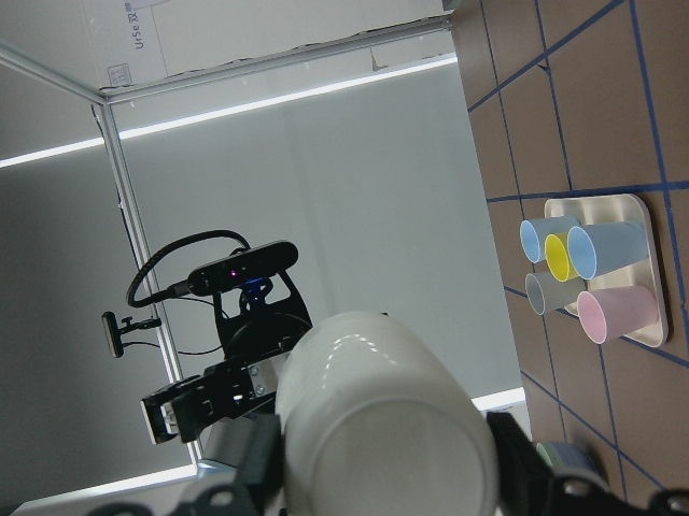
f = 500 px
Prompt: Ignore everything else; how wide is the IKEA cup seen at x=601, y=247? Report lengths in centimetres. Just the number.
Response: 6.5

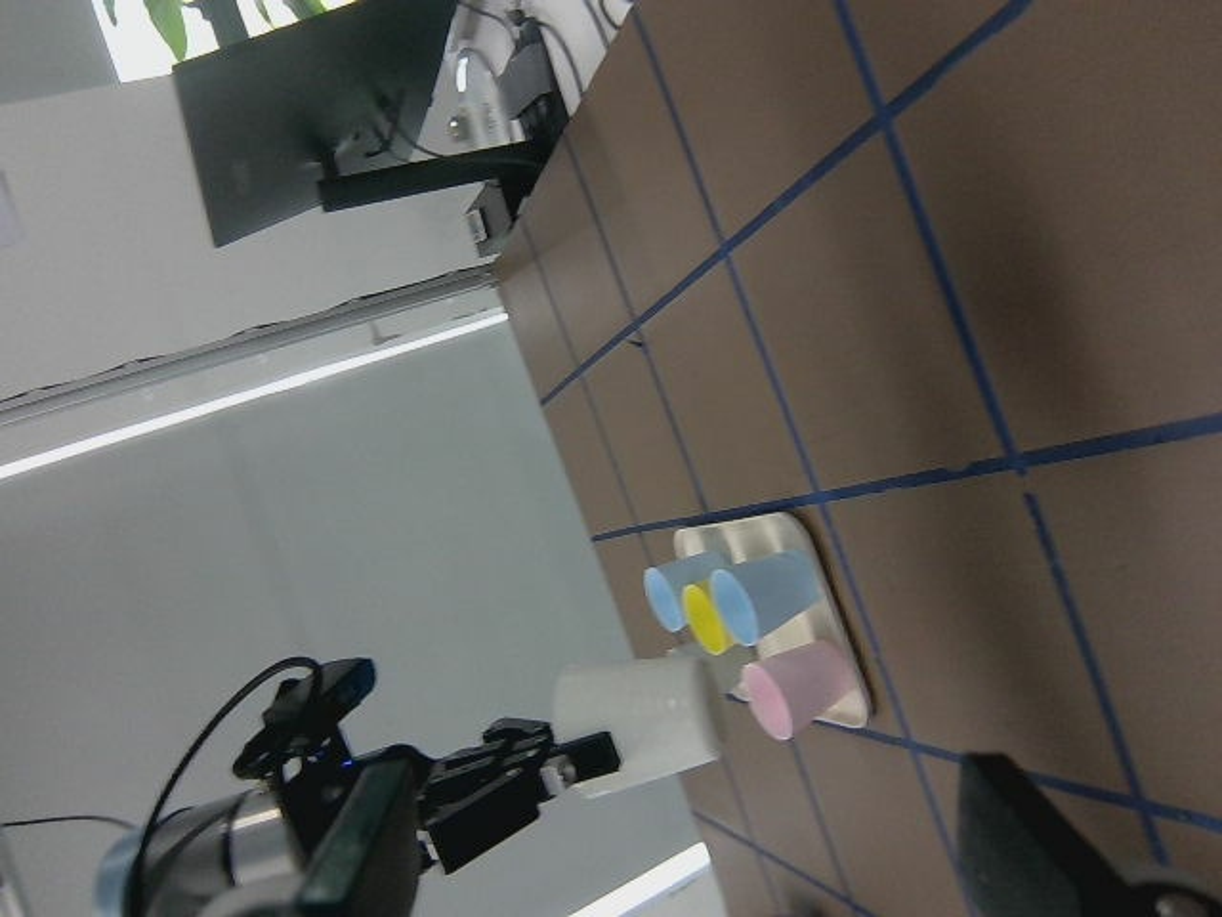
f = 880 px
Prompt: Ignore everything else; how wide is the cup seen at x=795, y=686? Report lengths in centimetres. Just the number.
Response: 6.5

